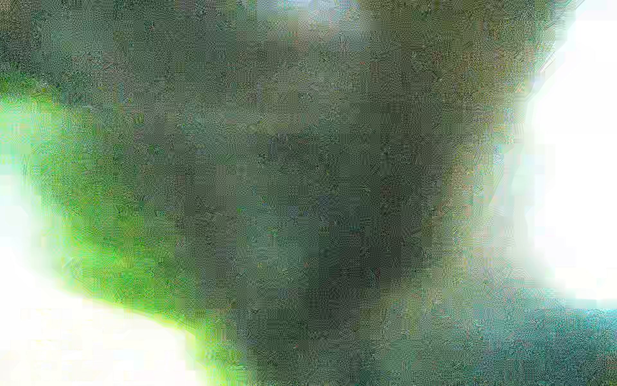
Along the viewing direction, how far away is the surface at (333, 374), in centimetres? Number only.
1.9
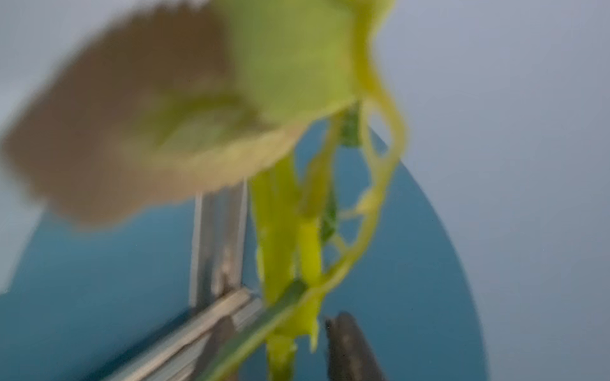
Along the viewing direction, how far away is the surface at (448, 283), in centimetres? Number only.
30.6
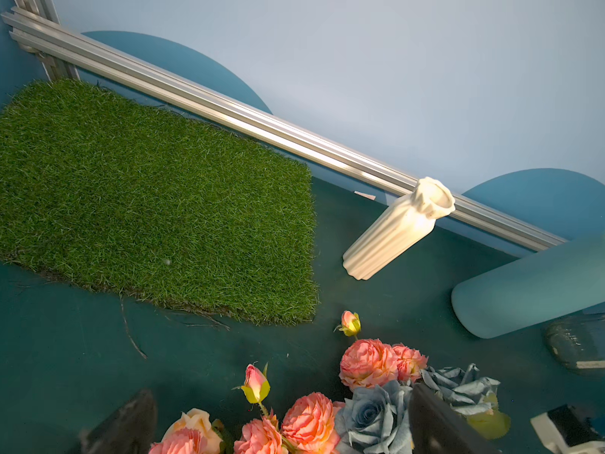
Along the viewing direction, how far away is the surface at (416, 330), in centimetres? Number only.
41.8
